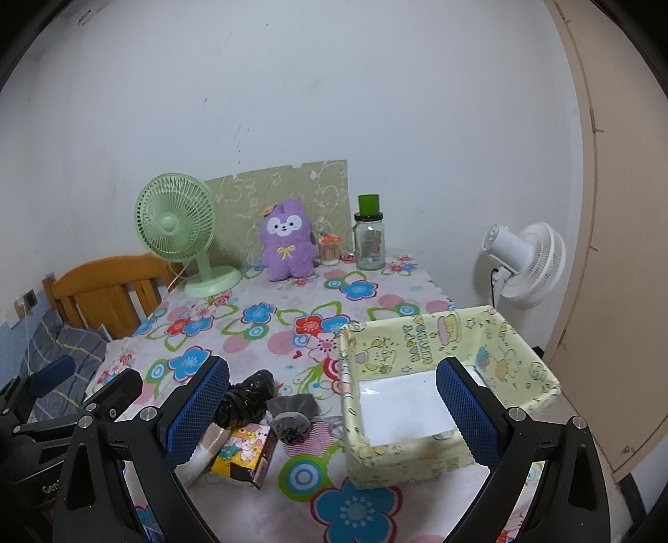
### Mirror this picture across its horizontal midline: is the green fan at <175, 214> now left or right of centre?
Left.

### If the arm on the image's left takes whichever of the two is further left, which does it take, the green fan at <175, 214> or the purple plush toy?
The green fan.

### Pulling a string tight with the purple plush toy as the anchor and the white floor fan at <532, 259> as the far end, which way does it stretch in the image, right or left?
Right.

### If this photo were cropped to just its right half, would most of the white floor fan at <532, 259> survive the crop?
Yes.

